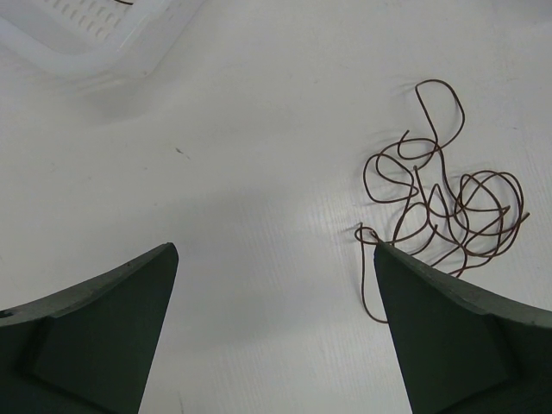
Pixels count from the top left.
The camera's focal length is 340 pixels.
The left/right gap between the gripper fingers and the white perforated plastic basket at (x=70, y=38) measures 18 cm to the left.
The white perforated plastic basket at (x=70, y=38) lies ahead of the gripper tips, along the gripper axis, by 24 cm.
